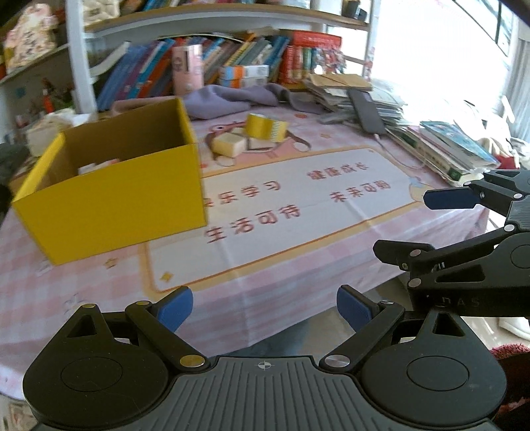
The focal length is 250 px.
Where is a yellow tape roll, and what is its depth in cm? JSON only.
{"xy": [267, 128], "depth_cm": 43.6}
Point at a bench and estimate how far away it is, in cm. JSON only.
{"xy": [99, 298], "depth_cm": 22.6}
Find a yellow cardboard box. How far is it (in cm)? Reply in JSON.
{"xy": [113, 206], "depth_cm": 23.3}
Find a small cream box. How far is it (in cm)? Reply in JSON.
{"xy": [229, 145], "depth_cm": 42.4}
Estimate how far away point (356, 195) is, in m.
0.378
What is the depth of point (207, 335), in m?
0.277
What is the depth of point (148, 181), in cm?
23.4
